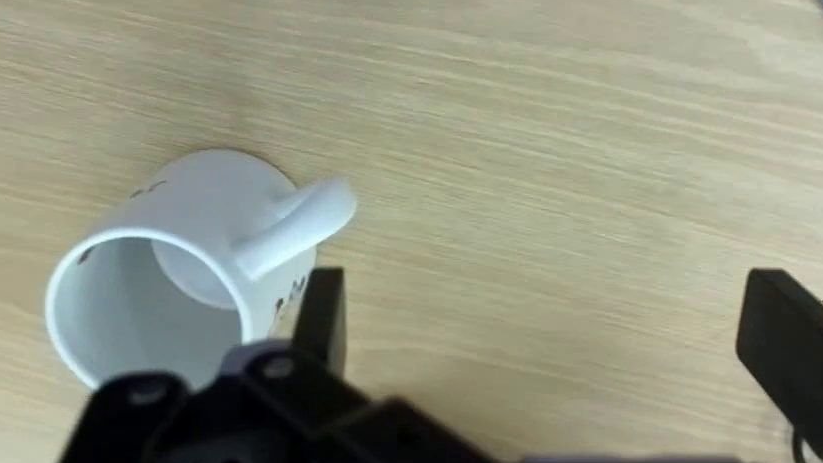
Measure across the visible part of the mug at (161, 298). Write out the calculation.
Physical span ≈ 13.4 cm
Edge pixels: (74, 373), (294, 186)
Span in the image = √((294 − 74)² + (373 − 186)²) = 289 px
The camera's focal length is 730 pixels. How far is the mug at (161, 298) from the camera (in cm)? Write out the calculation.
Distance from the camera = focal length × physical span ÷ span in the image = 730 × 13.4 ÷ 289 = 33.8 cm
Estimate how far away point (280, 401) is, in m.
0.106
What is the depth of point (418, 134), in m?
0.374
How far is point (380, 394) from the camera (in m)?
0.430
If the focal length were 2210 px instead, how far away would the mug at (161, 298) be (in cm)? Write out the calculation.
Distance from the camera = focal length × physical span ÷ span in the image = 2210 × 13.4 ÷ 289 = 102.5 cm
